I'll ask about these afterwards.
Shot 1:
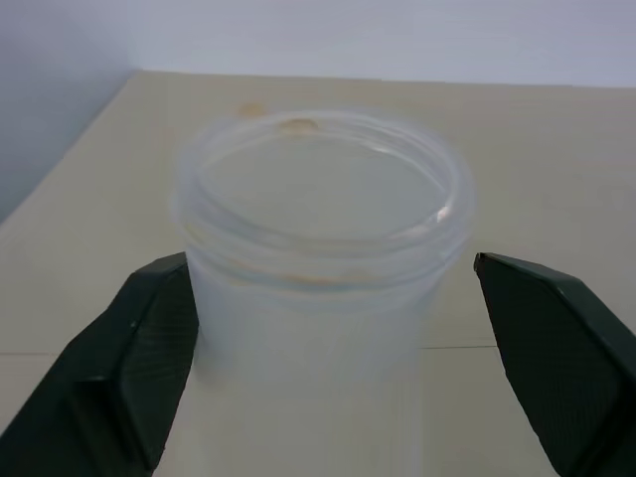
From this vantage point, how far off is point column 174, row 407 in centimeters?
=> 7.7
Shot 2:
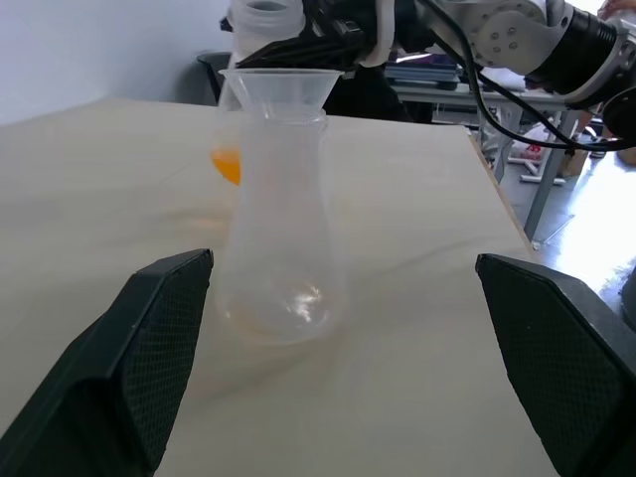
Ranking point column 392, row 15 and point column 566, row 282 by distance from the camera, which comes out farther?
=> point column 392, row 15
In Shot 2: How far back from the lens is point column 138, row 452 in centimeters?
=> 6.2
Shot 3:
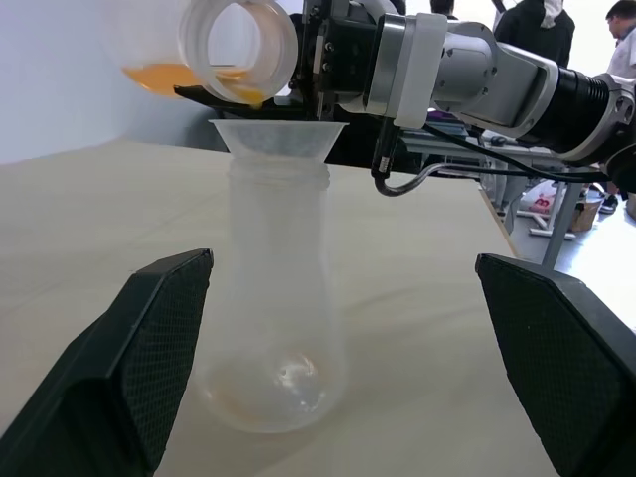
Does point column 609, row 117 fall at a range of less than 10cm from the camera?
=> no
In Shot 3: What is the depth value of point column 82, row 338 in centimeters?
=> 6.2
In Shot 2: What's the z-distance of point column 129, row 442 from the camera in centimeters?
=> 6.1
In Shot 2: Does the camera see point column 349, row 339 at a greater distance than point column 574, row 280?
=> yes
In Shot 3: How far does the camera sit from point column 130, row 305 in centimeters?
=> 6.7
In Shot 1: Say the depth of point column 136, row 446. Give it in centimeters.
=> 6.3
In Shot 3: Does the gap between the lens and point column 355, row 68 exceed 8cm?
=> yes
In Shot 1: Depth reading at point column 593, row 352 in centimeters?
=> 6.1
